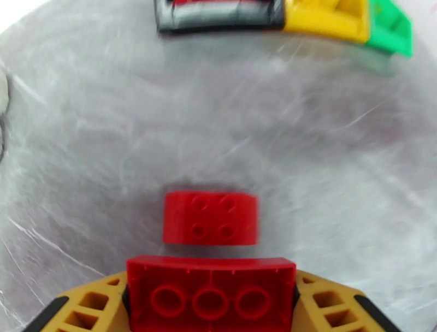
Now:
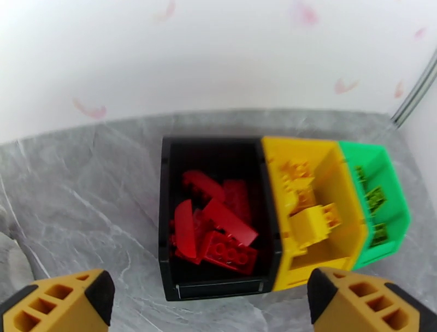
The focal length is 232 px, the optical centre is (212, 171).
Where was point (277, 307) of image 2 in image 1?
[300, 62]
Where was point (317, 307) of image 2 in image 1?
on the gripper
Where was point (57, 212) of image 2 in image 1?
[48, 35]
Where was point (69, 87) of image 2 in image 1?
out of view
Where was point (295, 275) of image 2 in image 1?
[306, 10]
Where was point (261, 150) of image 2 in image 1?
out of view
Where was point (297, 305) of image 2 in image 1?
[324, 67]
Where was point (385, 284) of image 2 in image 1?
on the gripper
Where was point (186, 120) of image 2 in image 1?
out of view
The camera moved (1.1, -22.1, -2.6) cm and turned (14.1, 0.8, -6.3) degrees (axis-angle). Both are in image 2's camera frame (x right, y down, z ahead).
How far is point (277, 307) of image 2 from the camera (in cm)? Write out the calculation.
Match in image 1: (300, 62)
Lens distortion: too large to triangulate
Estimated depth ~ 24.7 cm
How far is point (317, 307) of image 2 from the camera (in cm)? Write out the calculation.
Match in image 1: it moves with the camera, so can't triangulate
Estimated depth ~ 7.8 cm
